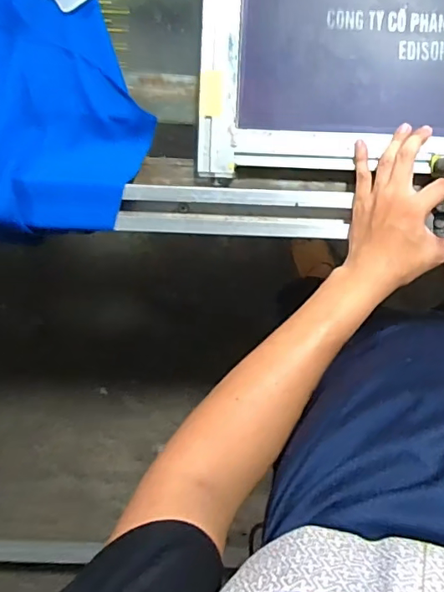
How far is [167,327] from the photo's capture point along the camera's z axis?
157.8 centimetres

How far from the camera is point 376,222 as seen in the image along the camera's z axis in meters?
0.476

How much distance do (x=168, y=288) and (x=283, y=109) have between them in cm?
104.3

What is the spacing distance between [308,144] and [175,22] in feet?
0.675

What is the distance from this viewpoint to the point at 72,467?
168.9 cm

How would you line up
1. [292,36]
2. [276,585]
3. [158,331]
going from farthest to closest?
[158,331] → [292,36] → [276,585]

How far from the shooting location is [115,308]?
155.3cm

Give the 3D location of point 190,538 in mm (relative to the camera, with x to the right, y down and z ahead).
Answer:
(-14, 144, 353)

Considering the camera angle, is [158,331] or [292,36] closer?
[292,36]

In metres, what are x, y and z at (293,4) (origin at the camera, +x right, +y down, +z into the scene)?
(0.077, -0.323, 0.502)

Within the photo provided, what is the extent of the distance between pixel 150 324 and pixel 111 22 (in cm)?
110.3

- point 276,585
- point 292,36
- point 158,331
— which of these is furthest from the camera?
point 158,331

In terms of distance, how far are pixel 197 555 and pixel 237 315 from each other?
120.9cm

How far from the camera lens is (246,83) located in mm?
522

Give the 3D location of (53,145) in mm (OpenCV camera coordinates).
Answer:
(-179, -169, 565)

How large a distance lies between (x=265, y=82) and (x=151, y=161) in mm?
156

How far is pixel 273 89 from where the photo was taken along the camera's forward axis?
1.712 ft

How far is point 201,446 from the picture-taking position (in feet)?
1.361

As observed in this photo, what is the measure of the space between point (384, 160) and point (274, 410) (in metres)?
0.264

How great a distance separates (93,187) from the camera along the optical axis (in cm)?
56.5

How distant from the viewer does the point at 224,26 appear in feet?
1.635
